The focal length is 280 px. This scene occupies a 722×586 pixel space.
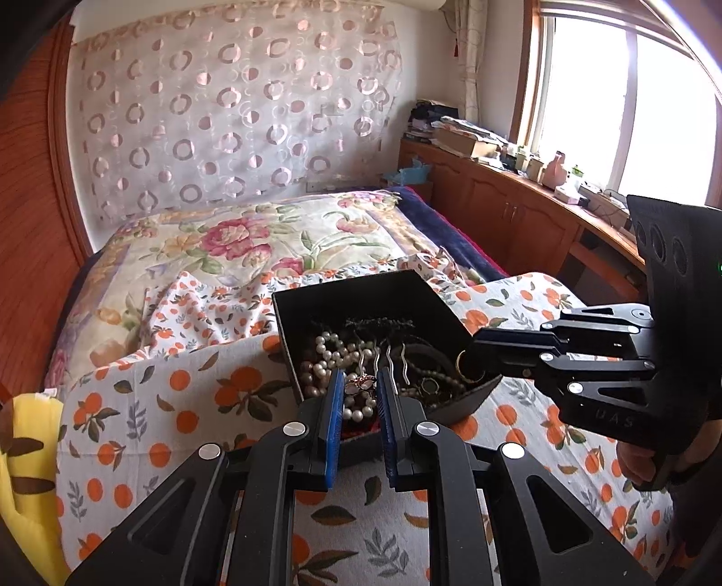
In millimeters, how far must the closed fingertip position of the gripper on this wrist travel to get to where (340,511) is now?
97

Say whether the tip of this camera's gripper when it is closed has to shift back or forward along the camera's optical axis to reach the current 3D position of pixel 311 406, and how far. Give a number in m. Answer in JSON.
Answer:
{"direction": "back", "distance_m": 0.035}

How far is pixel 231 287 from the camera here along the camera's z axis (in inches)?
27.75

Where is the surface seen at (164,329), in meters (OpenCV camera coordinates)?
(-0.425, 0.049, 0.491)

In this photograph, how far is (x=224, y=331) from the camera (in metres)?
0.564

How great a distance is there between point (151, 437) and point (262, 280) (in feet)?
1.806

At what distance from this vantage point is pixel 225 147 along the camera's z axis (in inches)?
56.60

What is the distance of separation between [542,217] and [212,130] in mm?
1972

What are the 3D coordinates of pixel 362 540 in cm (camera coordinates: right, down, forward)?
(0.1, 14.5, 12.7)

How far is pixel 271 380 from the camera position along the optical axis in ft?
0.694

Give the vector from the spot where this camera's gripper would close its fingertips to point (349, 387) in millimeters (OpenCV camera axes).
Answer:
(-8, 22, 60)

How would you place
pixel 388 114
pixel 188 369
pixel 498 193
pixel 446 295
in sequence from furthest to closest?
pixel 388 114 → pixel 498 193 → pixel 446 295 → pixel 188 369

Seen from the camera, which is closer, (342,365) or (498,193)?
(342,365)

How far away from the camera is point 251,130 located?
4.737 ft

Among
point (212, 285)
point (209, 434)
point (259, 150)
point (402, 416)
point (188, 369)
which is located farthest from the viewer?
point (259, 150)

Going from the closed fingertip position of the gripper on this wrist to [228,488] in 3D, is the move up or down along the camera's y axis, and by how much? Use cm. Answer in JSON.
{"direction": "down", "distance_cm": 1.7}

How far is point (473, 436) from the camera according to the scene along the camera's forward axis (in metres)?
0.187

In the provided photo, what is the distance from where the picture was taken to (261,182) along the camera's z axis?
5.642 ft

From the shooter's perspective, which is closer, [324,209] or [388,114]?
[324,209]

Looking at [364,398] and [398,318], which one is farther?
[398,318]

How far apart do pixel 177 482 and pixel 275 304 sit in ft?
0.509

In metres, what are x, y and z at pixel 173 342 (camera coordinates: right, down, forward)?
(-0.388, 0.074, 0.478)

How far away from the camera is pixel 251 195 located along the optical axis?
5.732 ft

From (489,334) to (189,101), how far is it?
6.456ft

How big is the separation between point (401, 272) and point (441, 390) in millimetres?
105

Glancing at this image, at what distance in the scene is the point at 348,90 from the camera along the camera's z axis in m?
1.486

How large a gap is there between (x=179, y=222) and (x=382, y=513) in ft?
4.081
